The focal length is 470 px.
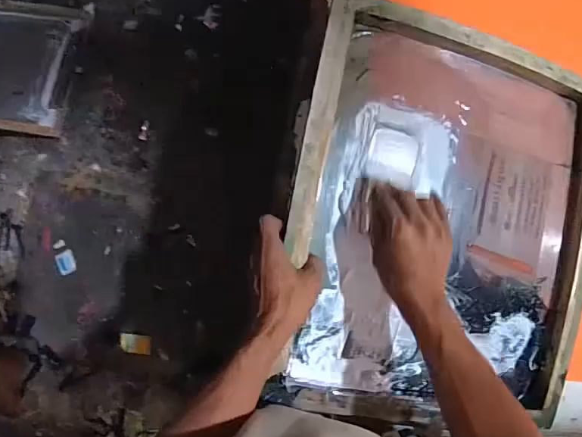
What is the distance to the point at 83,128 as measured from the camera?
4.630 feet

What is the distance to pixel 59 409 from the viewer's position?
49.44 inches

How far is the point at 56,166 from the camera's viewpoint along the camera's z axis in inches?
55.07

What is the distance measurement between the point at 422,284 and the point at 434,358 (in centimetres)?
8.1

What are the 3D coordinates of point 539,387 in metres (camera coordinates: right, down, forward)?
(0.392, 0.251, 0.621)

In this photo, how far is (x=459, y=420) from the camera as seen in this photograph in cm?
40.3

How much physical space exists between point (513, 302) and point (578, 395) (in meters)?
0.221

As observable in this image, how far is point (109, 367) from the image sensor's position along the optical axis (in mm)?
1363

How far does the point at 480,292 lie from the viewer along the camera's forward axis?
627mm

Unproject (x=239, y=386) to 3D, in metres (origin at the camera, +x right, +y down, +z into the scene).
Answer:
(-0.053, 0.167, 0.445)

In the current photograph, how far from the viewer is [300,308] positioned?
20.32 inches

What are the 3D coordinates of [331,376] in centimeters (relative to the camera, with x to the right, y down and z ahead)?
(5.3, 20.8, 59.2)

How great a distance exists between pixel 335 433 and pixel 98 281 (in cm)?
116.8

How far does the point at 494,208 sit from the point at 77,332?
1.275m

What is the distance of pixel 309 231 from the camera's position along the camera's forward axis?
0.566 m

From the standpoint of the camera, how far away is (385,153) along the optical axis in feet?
2.018

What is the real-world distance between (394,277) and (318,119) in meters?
0.212
